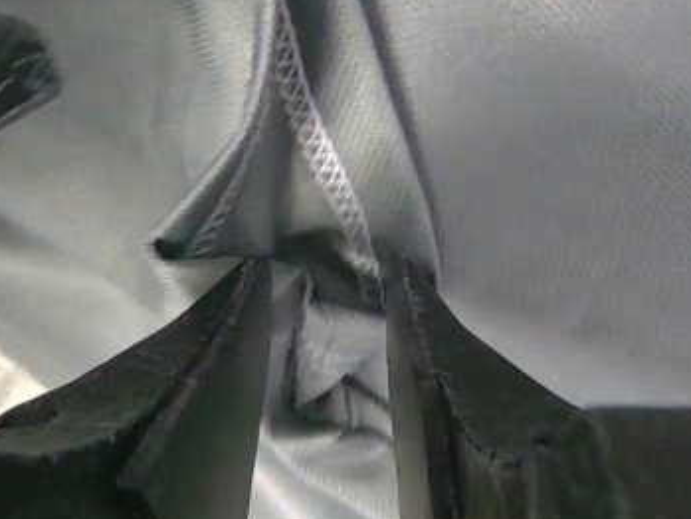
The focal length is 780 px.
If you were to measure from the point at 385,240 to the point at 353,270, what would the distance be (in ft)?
0.036

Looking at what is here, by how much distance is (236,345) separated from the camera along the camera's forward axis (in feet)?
0.355

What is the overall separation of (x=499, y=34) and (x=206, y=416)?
74 millimetres

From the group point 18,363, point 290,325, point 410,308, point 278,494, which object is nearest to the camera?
point 410,308

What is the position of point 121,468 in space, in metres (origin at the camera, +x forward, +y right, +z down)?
(0.064, -0.018, 0.016)

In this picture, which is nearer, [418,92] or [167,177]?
[418,92]

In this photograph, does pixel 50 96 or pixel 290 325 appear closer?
pixel 50 96

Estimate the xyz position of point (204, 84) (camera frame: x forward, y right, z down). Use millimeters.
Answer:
(147, -27, -34)

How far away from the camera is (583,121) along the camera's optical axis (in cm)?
12.4

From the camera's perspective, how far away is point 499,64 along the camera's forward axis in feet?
0.410

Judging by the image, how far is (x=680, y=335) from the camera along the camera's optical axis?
0.463ft

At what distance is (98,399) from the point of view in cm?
8.4

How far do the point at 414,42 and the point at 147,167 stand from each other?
0.234 feet

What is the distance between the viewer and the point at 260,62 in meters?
0.133

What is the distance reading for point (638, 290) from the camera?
0.457 feet

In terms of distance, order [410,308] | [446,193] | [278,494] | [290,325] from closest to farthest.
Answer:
[410,308]
[446,193]
[290,325]
[278,494]

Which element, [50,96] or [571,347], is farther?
[571,347]

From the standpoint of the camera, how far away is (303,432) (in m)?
0.184

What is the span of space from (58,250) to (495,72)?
12.6cm

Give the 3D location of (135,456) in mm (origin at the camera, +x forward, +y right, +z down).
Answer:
(67, -17, 16)

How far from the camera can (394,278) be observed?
135 millimetres
